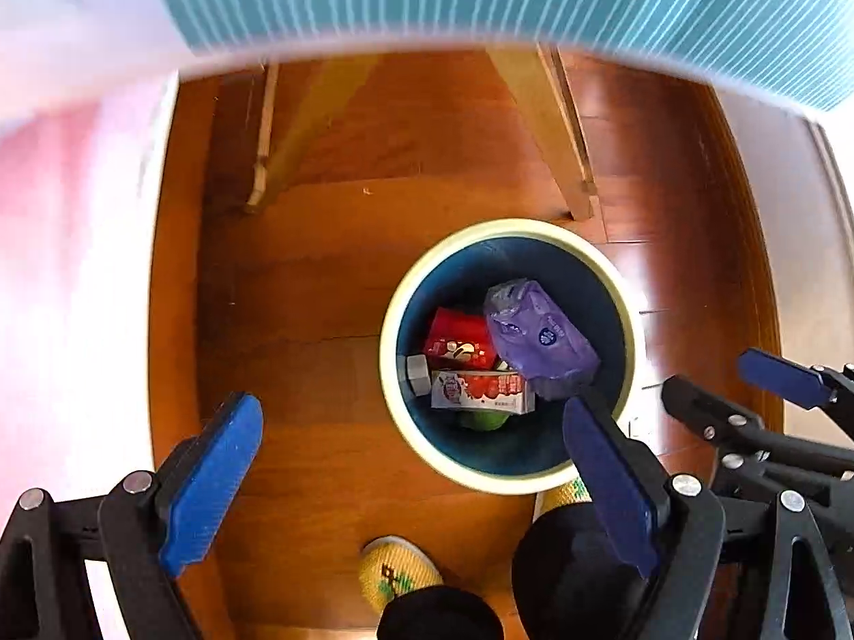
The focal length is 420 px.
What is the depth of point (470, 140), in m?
0.615
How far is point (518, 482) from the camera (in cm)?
31.1
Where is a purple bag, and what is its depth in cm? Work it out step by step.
Pixel: (536, 339)
Edge pixels: (508, 363), (564, 315)
Apparent size = √((564 - 508)² + (363 - 315)²) = 74 px
True size ≈ 8.2 cm
Distance from the camera = focal length × true size / apparent size = 420 × 8.2 / 74 = 46.5 cm
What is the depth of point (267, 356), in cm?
55.0
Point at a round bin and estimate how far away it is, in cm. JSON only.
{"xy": [517, 459], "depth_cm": 37.6}
